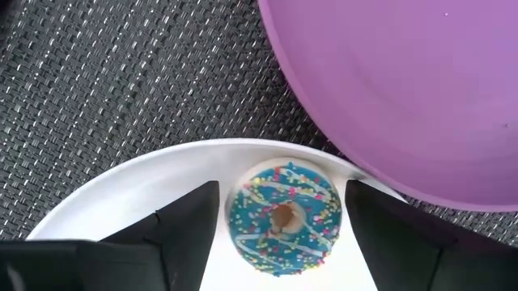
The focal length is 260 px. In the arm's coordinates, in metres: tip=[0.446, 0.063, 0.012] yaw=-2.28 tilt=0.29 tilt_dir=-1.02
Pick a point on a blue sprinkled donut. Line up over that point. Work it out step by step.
Blue sprinkled donut: at (283, 217)
Spot straight below the gripper: (285, 193)
Error right in the image ~ -0.002 m
Error up in the image ~ -0.007 m
Image right, in the arm's axes = (cos(yaw), sin(yaw)) = (cos(-2.28), sin(-2.28)) = (-0.651, -0.759)
Image up, in the arm's axes = (-sin(yaw), cos(yaw)) = (0.759, -0.651)
Move = error right * image right + error up * image up = -0.002 * (-0.651, -0.759) + (-0.007) * (0.759, -0.651) = (-0.004, 0.006) m
Target = tip + move = (0.446, 0.063) + (-0.004, 0.006) = (0.442, 0.069) m
Length of the move = sqrt((-0.004)**2 + 0.006**2) = 0.007 m
Lined up to begin with (within 0.02 m)? 0.007 < 0.02, so yes
